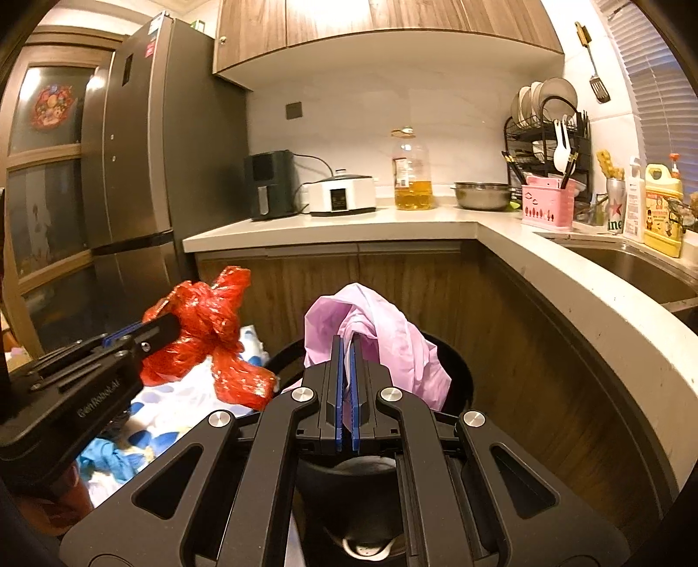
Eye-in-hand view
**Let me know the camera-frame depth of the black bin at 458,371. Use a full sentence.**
In this image, the depth of the black bin at 458,371 is roughly 25.6 cm.

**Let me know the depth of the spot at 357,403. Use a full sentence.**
In this image, the depth of the spot at 357,403 is roughly 8.0 cm.

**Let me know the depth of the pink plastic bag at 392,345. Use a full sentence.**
In this image, the depth of the pink plastic bag at 392,345 is roughly 12.3 cm.

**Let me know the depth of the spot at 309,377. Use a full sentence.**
In this image, the depth of the spot at 309,377 is roughly 9.1 cm.

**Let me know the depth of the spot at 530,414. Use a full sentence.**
In this image, the depth of the spot at 530,414 is roughly 32.0 cm.

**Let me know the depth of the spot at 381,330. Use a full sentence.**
In this image, the depth of the spot at 381,330 is roughly 12.3 cm.

